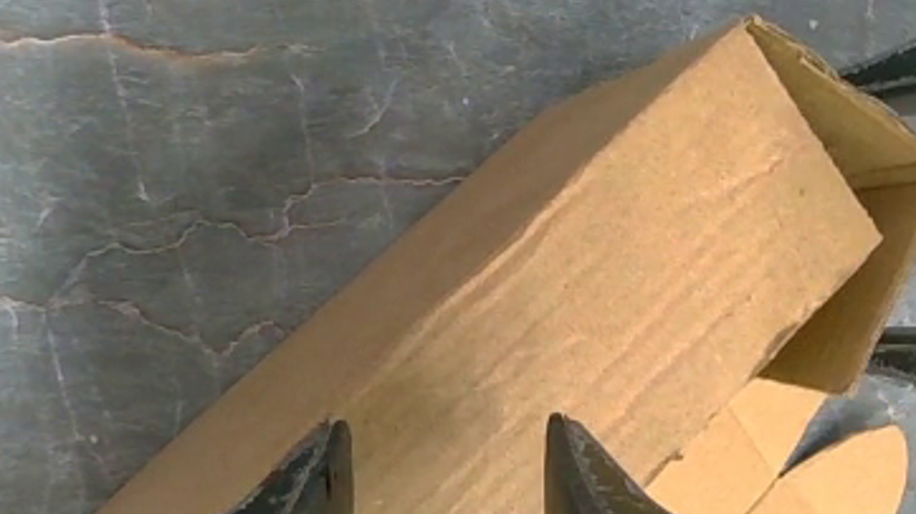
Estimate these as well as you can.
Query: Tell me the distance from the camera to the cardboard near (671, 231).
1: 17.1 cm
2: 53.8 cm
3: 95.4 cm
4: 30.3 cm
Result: 1
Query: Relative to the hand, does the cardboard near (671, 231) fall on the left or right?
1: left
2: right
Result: 2
